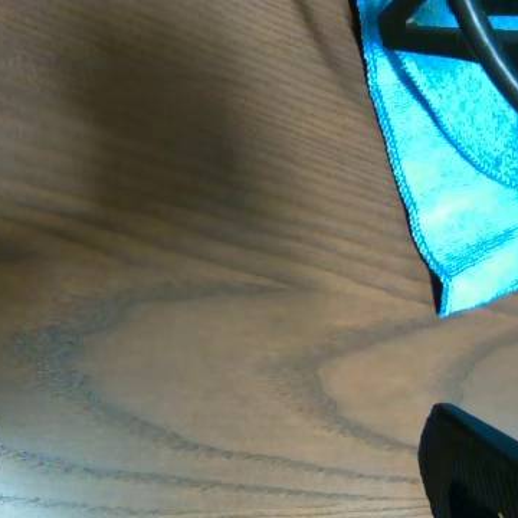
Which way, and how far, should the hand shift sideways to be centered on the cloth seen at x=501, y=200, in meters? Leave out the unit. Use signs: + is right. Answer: 0.169
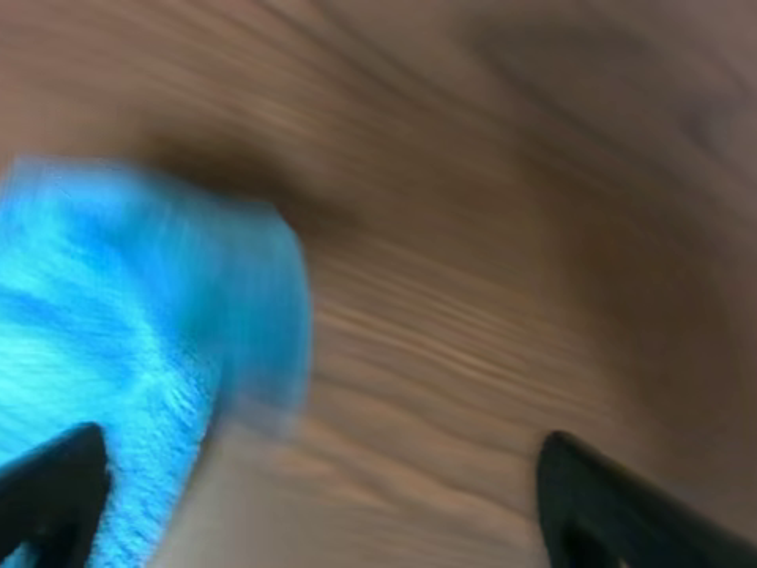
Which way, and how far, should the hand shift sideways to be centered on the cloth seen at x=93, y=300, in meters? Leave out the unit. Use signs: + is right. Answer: -0.100
